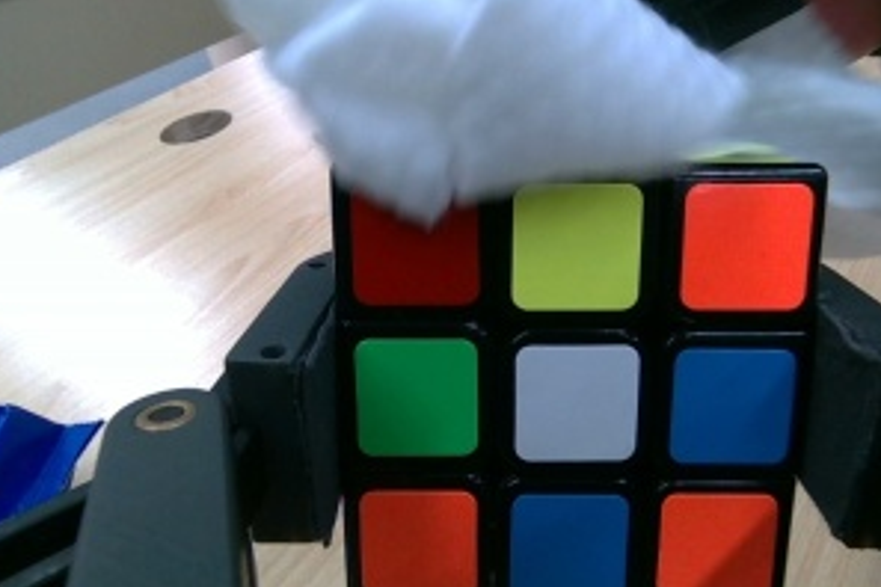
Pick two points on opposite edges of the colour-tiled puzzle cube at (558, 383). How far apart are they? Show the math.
Real span ≈ 5.9 cm
Edges: (339, 383), (805, 383)
Span in pixels = 805 - 339 = 466 px
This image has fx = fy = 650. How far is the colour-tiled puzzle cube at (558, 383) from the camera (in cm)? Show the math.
Distance from the camera = focal length × real span / span in pixels = 650 × 5.9 / 466 = 8.2 cm
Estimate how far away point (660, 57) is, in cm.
8.6
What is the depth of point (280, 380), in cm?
7.1
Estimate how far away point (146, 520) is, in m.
0.06
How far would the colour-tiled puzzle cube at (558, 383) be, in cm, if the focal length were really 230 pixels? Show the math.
Distance from the camera = focal length × real span / span in pixels = 230 × 5.9 / 466 = 2.9 cm
